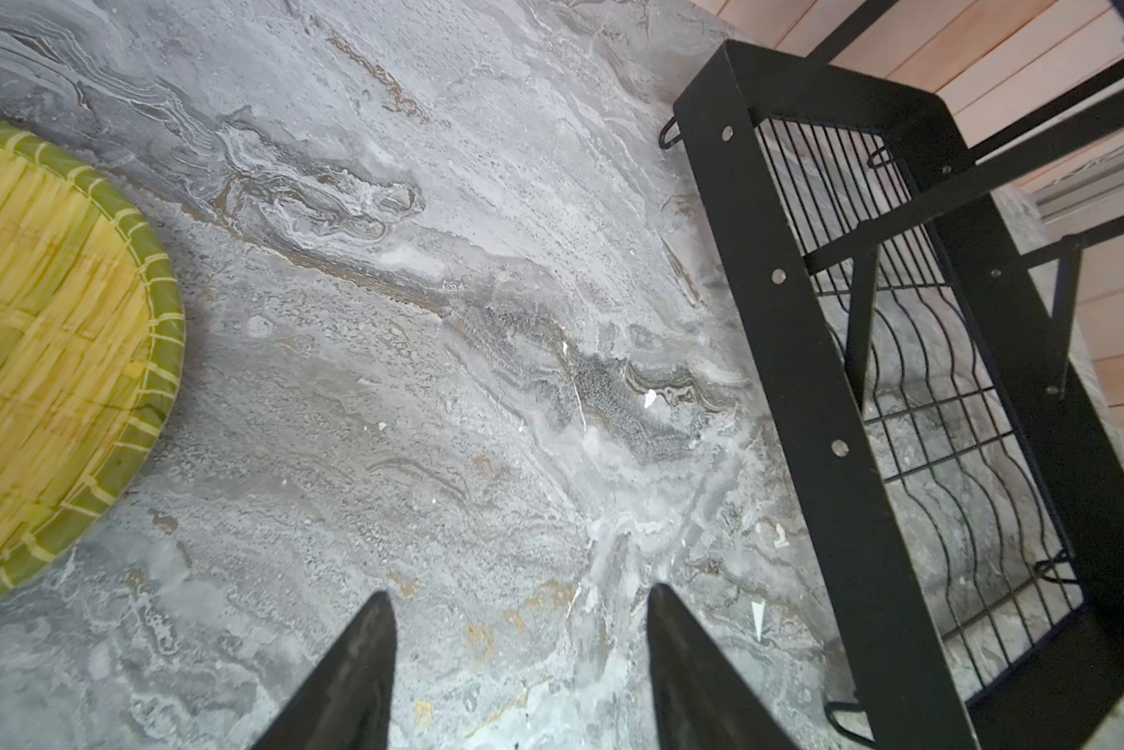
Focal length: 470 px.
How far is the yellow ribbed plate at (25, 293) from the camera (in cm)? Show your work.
Actual span ≈ 15.5 cm
Edges: (27, 133), (27, 578)
Span in the image = 578 - 133 = 445 px
Distance from the camera = focal length × actual span / span in the image = 470 × 15.5 / 445 = 16.4 cm
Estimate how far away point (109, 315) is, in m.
0.18
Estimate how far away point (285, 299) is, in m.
0.22
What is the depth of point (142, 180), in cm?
21.5
